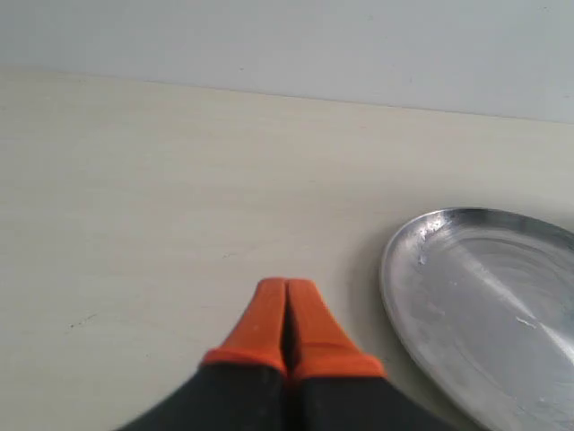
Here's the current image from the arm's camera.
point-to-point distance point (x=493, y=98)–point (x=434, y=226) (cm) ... 35.8
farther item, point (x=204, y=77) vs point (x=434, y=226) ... point (x=204, y=77)
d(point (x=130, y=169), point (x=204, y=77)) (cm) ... 23.9
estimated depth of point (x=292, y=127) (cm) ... 58.6
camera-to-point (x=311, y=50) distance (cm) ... 62.6
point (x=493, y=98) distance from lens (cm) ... 68.0
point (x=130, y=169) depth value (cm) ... 46.2
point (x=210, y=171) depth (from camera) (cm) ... 47.6
